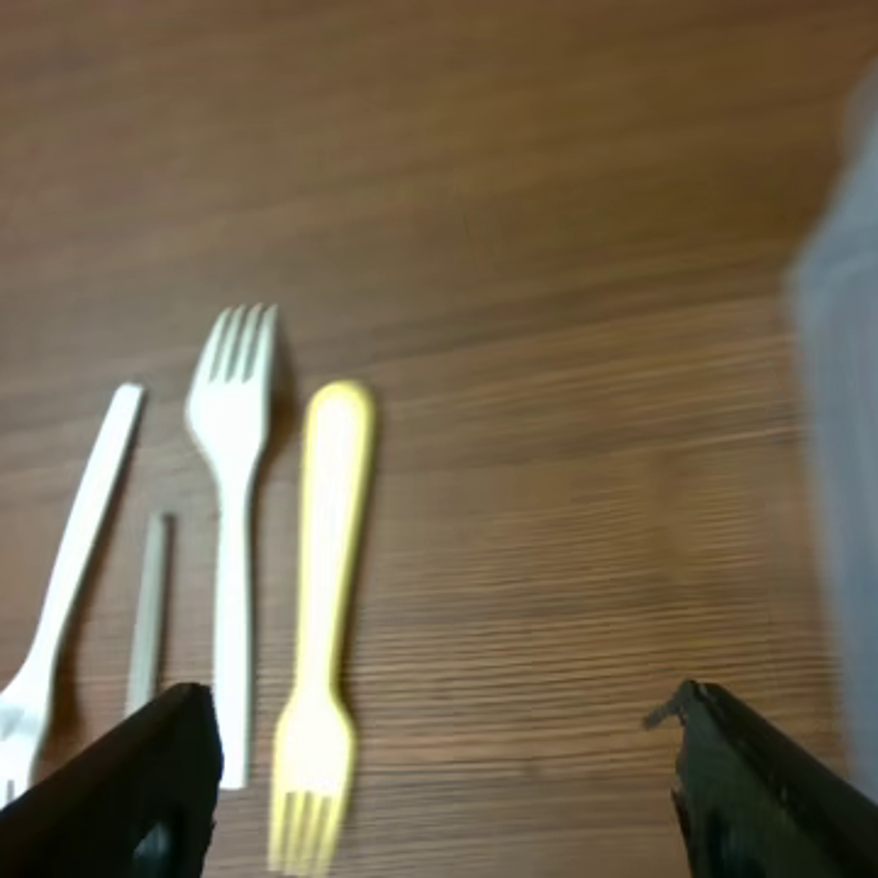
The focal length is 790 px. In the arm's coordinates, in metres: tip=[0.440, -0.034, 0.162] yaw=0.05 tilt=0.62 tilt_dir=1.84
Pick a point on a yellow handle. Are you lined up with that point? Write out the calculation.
Yellow handle: at (337, 452)
Where the gripper would land if lowered straight down: (531, 617)
Gap right in the picture: about -0.066 m
Gap up in the picture: about 0.055 m
Picture right, in the arm's axes = (cos(yaw), sin(yaw)) = (cos(0.05), sin(0.05)) = (0.999, 0.050)
Picture up, in the arm's axes = (-sin(yaw), cos(yaw)) = (-0.050, 0.999)
Move = gap right * picture right + gap up * picture up = -0.066 * (0.999, 0.050) + 0.055 * (-0.050, 0.999) = (-0.069, 0.052) m
Target = tip + move = (0.440, -0.034) + (-0.069, 0.052) = (0.371, 0.018) m
Length of the move = sqrt((-0.069)^2 + 0.052^2) = 0.086 m
Lined up (within 0.02 m)? 0.086 >= 0.02, so no
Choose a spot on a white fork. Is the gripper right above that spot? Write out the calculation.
White fork: at (235, 376)
Where the gripper would land if lowered straight down: (531, 617)
Gap right in the picture: about -0.103 m
Gap up in the picture: about 0.082 m
Picture right, in the arm's axes = (cos(yaw), sin(yaw)) = (cos(0.05), sin(0.05)) = (0.999, 0.050)
Picture up, in the arm's axes = (-sin(yaw), cos(yaw)) = (-0.050, 0.999)
Move = gap right * picture right + gap up * picture up = -0.103 * (0.999, 0.050) + 0.082 * (-0.050, 0.999) = (-0.107, 0.077) m
Target = tip + move = (0.440, -0.034) + (-0.107, 0.077) = (0.333, 0.043) m
Length of the move = sqrt((-0.107)^2 + 0.077^2) = 0.132 m
Lined up (within 0.02 m)? 0.132 >= 0.02, so no
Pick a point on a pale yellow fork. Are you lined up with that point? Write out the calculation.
Pale yellow fork: at (315, 735)
Where the gripper would land if lowered straight down: (531, 617)
Gap right in the picture: about -0.072 m
Gap up in the picture: about -0.039 m
Picture right, in the arm's axes = (cos(yaw), sin(yaw)) = (cos(0.05), sin(0.05)) = (0.999, 0.050)
Picture up, in the arm's axes = (-sin(yaw), cos(yaw)) = (-0.050, 0.999)
Move = gap right * picture right + gap up * picture up = -0.072 * (0.999, 0.050) + (-0.039) * (-0.050, 0.999) = (-0.070, -0.043) m
Target = tip + move = (0.440, -0.034) + (-0.070, -0.043) = (0.370, -0.077) m
Length of the move = sqrt((-0.070)^2 + (-0.043)^2) = 0.082 m
Lined up (within 0.02 m)? 0.082 >= 0.02, so no
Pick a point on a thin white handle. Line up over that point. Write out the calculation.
Thin white handle: at (108, 452)
Where the gripper would land if lowered straight down: (531, 617)
Gap right in the picture: about -0.155 m
Gap up in the picture: about 0.057 m
Picture right, in the arm's axes = (cos(yaw), sin(yaw)) = (cos(0.05), sin(0.05)) = (0.999, 0.050)
Picture up, in the arm's axes = (-sin(yaw), cos(yaw)) = (-0.050, 0.999)
Move = gap right * picture right + gap up * picture up = -0.155 * (0.999, 0.050) + 0.057 * (-0.050, 0.999) = (-0.158, 0.049) m
Target = tip + move = (0.440, -0.034) + (-0.158, 0.049) = (0.282, 0.015) m
Length of the move = sqrt((-0.158)^2 + 0.049^2) = 0.165 m
Lined up before moving (within 0.02 m)? 0.165 >= 0.02, so no
